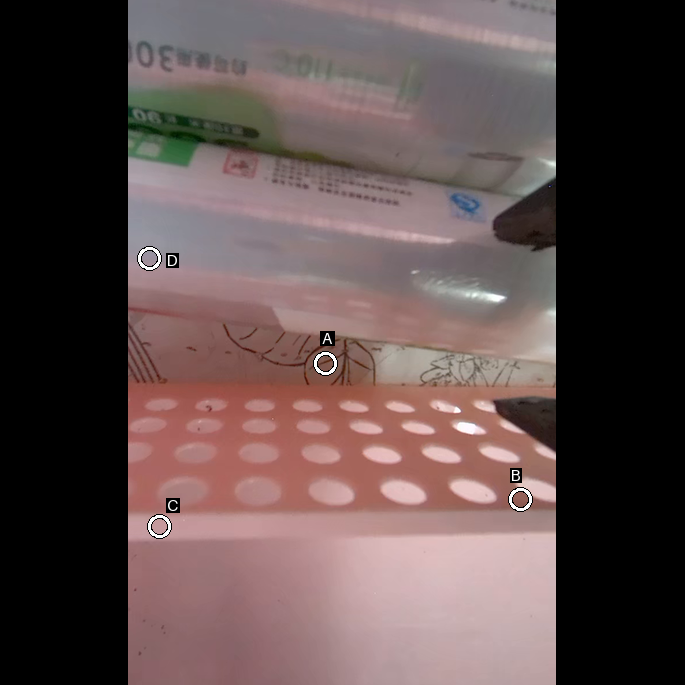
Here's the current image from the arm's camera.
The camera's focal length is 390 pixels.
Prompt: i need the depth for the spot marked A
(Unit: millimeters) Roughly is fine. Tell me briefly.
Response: 151 millimetres or so.

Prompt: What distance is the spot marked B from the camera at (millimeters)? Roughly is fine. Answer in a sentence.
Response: It's about 95 millimetres away.

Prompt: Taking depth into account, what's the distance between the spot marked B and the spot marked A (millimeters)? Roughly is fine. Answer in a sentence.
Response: It's about 76 millimetres.

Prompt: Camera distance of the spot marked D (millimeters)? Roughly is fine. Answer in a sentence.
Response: The camera is 91 millimetres from the spot marked D.

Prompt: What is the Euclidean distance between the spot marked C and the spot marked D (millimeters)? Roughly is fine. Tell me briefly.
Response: About 60 millimetres, straight-line.

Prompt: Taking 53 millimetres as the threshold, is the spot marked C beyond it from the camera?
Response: Yes

